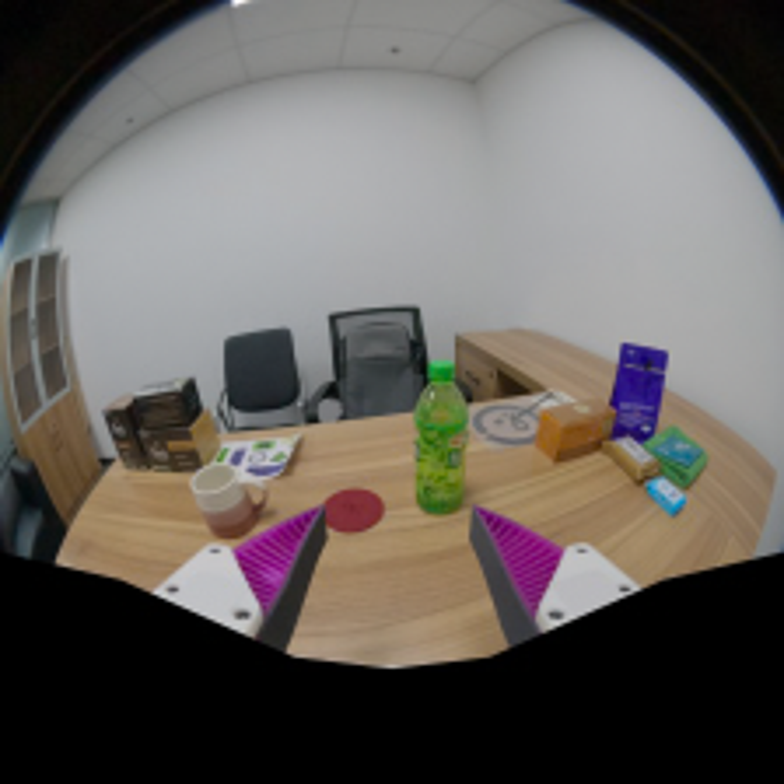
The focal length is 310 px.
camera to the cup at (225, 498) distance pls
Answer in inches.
About 12.9in

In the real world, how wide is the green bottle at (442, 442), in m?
About 0.058m

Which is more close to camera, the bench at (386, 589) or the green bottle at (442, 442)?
The bench

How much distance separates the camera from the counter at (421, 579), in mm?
About 291mm

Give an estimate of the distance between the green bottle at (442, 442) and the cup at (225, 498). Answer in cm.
About 28.0cm

